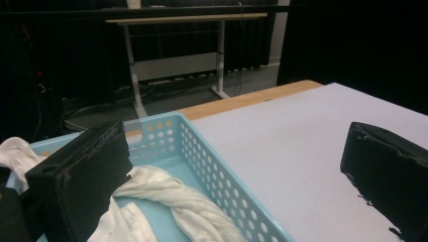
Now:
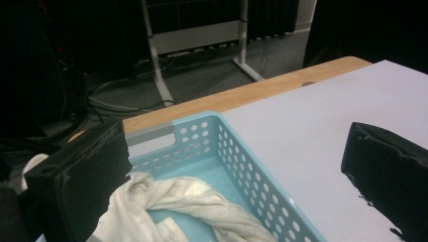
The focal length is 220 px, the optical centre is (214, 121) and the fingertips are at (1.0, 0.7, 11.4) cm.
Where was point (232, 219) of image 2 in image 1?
[187, 197]
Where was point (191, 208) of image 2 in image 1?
[151, 193]
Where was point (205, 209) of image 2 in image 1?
[164, 192]
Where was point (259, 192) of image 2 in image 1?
[217, 181]
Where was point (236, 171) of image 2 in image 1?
[199, 168]
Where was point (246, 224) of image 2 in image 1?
[199, 201]
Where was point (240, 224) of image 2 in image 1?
[193, 201]
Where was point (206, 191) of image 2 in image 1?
[167, 178]
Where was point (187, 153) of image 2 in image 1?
[153, 150]
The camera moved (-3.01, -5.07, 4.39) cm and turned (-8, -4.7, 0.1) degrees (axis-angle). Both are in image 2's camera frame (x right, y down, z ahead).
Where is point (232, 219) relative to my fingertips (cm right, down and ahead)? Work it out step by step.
In image 1: (187, 197)
Lens distortion: small
With the camera's turn undone = (187, 197) rotated by (8, 4.7, -0.1) degrees = (206, 164)
Disparity in y = 164 - 219 = -55 px
Pixels from centre = 164 - 121 = 43 px
Depth = (focal length × move down - pixels from centre × move ahead) / disparity = (220 × (-5.07) - 43 × 4.39) / (-55) = (-1115.4 - 188.77) / (-55) = -1304.17 / (-55) = 23.7 cm
Right of the camera = (x - centre x) × depth / focal length = (232 - 214) × 23.7 / 220 = 1.9 cm
Down from the camera = (y - centre y) × depth / focal length = (219 - 121) × 23.7 / 220 = 10.6 cm
From the fingertips = (right, down, depth) - fingertips = (1.9, 10.6, 23.7) - (1.0, 0.7, 11.4) = (0.9, 9.9, 12.3) cm
Would the fingertips close on that exact spot? no
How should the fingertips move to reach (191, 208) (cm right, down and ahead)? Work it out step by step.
In image 1: (151, 193)
Lens distortion: small
With the camera's turn undone = (151, 193) rotated by (8, 4.7, -0.1) degrees = (172, 159)
Disparity in y = 159 - 208 = -49 px
Pixels from centre = 159 - 121 = 38 px
Depth = (focal length × move down - pixels from centre × move ahead) / disparity = (220 × (-5.07) - 38 × 4.39) / (-49) = (-1115.4 - 166.82) / (-49) = -1282.22 / (-49) = 26.2 cm
Right of the camera = (x - centre x) × depth / focal length = (191 - 214) × 26.2 / 220 = -2.7 cm
Down from the camera = (y - centre y) × depth / focal length = (208 - 121) × 26.2 / 220 = 10.4 cm
From the fingertips = (right, down, depth) - fingertips = (-2.7, 10.4, 26.2) - (1.0, 0.7, 11.4) = (-3.7, 9.7, 14.8) cm
Would the fingertips close on that exact spot? no
